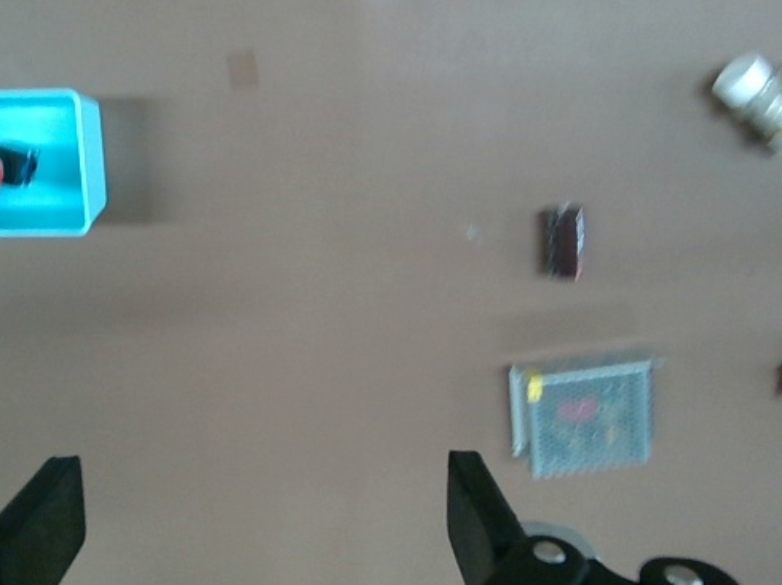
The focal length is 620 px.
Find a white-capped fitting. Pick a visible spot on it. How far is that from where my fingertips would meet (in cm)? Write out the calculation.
Where the fingertips would meet: pixel (269, 468), depth ≈ 16.4 cm
White-capped fitting: pixel (747, 75), depth ≈ 50.3 cm
Forward = object depth - fingertip depth = 50.3 - 16.4 = 33.9 cm
Right of the fingertips ≈ 37.1 cm
Down from the fingertips ≈ -19.3 cm
Distance = √(forward² + right² + down²) = √(33.9² + 37.1² + (-19.3)²) = 53.8 cm
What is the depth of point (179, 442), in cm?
59.6
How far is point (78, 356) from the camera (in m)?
0.574
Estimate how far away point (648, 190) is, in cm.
55.5
